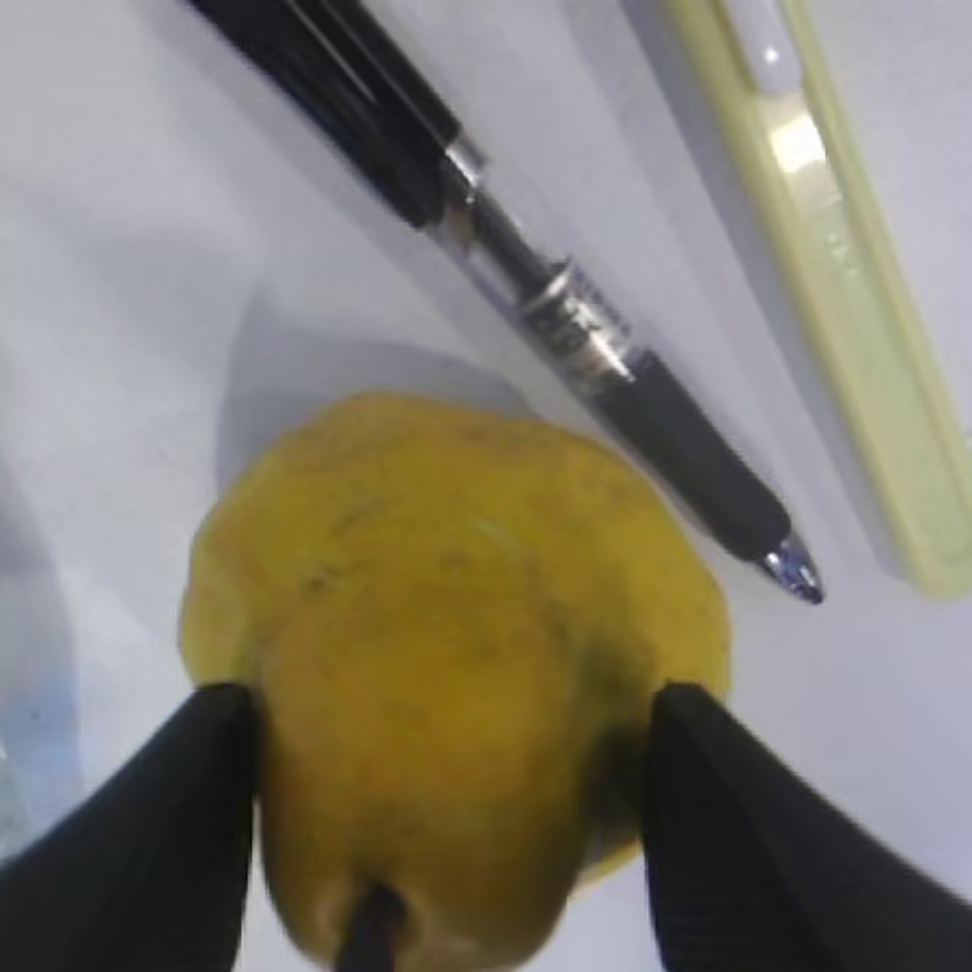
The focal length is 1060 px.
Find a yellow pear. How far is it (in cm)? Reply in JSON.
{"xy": [451, 626], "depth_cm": 11.0}
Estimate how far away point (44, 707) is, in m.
0.181
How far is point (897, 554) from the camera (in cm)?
17.7
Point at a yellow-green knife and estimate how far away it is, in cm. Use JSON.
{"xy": [839, 302], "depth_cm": 15.2}
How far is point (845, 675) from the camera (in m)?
0.189
